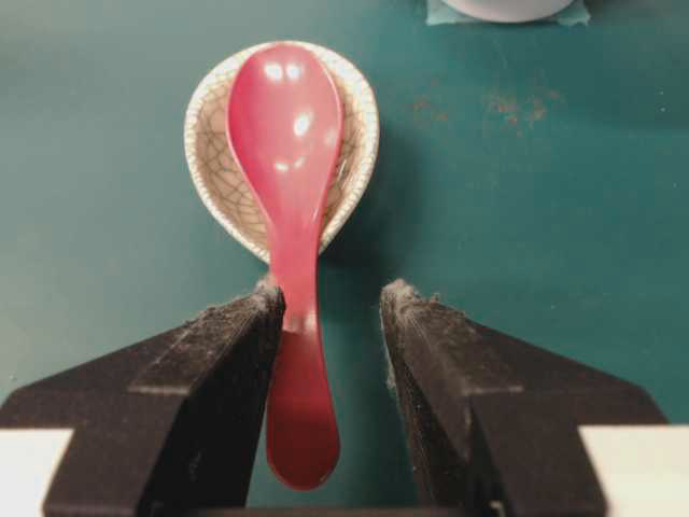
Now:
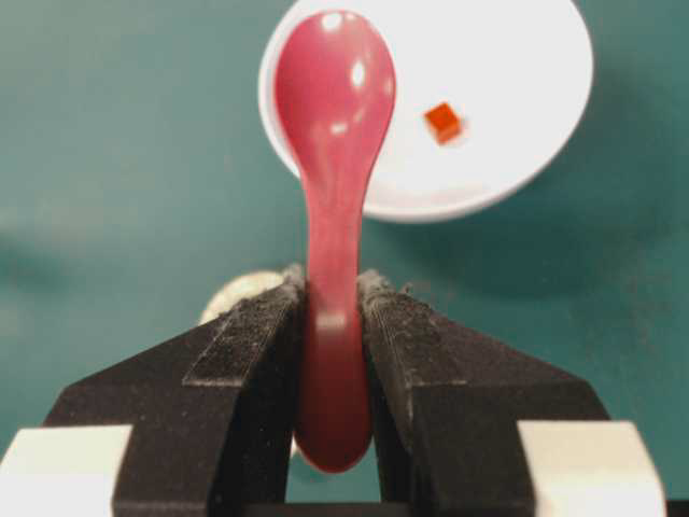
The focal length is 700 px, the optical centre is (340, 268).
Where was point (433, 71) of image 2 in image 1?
out of view
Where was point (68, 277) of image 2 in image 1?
[18, 62]
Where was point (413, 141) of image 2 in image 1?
out of view
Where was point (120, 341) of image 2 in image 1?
[75, 134]
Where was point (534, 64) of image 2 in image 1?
out of view
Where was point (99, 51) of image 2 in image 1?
out of view
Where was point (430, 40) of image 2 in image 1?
out of view
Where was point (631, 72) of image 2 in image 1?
out of view
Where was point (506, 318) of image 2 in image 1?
[611, 139]
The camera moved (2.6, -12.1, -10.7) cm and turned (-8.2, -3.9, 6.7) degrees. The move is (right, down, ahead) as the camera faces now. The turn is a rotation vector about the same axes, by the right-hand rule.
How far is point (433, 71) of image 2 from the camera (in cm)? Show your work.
In image 1: out of view, so can't triangulate
Depth: about 40.0 cm
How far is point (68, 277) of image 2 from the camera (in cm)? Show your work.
In image 1: (18, 62)
Lens distortion: small
Without the rotation = (18, 62) rotated by (8.2, 3.9, -6.7) degrees = (32, -6)
Disparity in y = -6 - 277 = -283 px
Pixels from centre = -6 - 268 = -274 px
Depth = (focal length * move down - pixels from centre * move ahead) / disparity = (700 * (-12.1) - (-274) * (-10.7)) / (-283) = (-8470 - 2931.8) / (-283) = -11401.8 / (-283) = 40.3 cm
